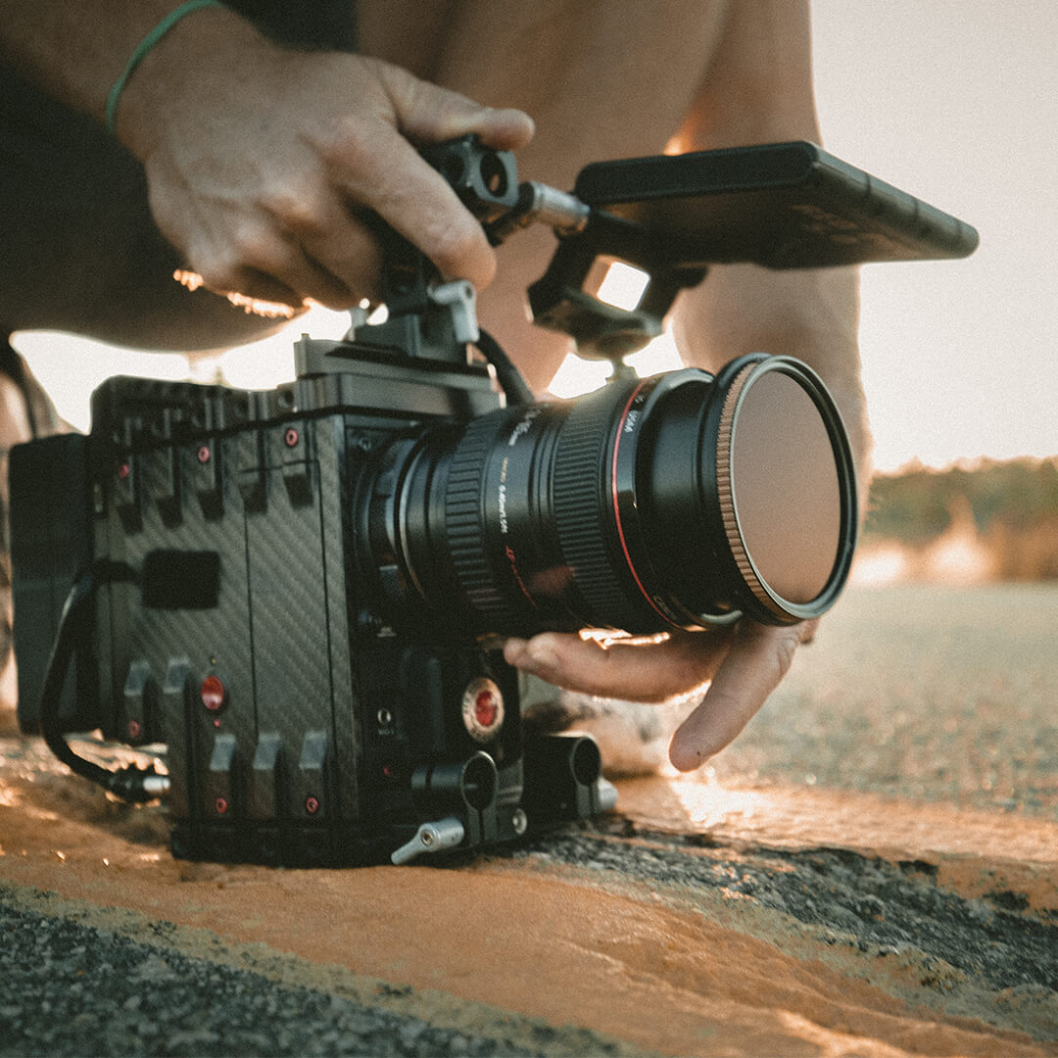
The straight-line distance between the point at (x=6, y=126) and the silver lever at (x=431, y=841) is 41.8 cm.
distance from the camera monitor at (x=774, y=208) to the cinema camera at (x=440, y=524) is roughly 16.1 cm
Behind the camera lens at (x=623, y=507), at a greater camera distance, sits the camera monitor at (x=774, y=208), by 8.3 cm.
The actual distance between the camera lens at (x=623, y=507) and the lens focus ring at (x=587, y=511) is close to 1.3 cm.
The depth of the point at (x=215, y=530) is 53.4 cm.
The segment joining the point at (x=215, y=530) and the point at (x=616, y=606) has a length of 14.2 cm.
